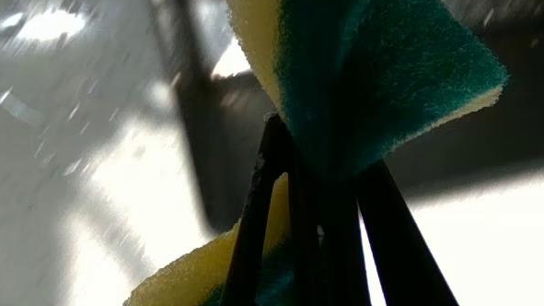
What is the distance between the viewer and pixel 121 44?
0.26 metres

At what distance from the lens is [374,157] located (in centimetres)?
10.6

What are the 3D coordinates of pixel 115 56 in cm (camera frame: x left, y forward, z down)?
(6.9, 25.9, -4.2)

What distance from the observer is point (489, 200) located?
1.039ft

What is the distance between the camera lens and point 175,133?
0.27m

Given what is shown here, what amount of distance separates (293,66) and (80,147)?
18.5cm

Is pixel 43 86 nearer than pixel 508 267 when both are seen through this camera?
Yes

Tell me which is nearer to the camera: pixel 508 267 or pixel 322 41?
pixel 322 41

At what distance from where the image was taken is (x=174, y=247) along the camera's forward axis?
292 millimetres

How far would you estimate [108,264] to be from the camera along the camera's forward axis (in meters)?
0.29

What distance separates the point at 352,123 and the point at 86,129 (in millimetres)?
188

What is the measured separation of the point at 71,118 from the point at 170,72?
4.9cm

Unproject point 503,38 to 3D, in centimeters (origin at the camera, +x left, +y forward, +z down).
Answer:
(-19.4, 50.2, -9.6)

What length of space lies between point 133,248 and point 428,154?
174mm

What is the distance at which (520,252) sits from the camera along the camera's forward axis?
1.085ft

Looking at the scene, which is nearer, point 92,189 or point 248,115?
point 92,189

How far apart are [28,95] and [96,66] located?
0.03m

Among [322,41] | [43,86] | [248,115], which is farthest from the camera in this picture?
[248,115]

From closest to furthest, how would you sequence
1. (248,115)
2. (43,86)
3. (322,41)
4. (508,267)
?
1. (322,41)
2. (43,86)
3. (508,267)
4. (248,115)

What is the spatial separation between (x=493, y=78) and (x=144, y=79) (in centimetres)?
18.6

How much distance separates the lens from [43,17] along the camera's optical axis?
249 millimetres

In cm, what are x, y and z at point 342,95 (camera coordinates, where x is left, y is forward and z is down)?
(-1.2, 10.7, -1.0)

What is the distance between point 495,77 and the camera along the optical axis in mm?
105
